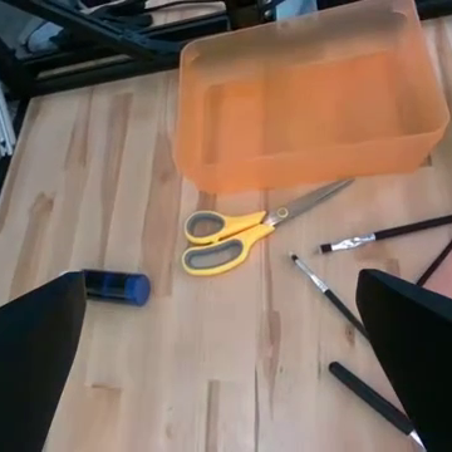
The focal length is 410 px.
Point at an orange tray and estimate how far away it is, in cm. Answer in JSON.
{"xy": [313, 102], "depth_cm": 48.0}
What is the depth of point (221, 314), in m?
0.404
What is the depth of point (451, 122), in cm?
41.8
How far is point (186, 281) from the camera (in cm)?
43.0
